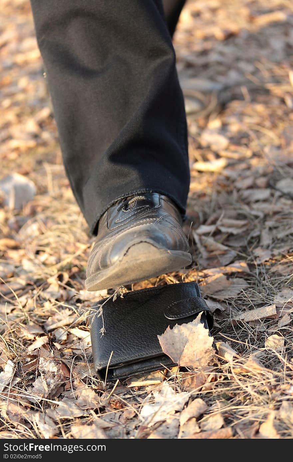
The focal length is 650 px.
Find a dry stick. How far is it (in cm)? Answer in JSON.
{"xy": [107, 370], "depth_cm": 63.9}
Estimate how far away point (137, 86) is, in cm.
74.6
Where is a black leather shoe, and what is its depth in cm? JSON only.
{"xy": [137, 242], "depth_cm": 62.1}
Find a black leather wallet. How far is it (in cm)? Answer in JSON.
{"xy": [142, 327], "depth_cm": 66.5}
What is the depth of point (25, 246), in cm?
92.0
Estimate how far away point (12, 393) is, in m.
0.659
